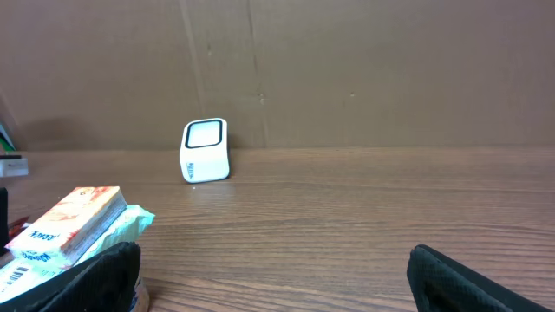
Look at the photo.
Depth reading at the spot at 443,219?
around 37.7 centimetres
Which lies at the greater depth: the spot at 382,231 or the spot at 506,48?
the spot at 506,48
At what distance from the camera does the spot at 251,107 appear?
around 63.2 centimetres
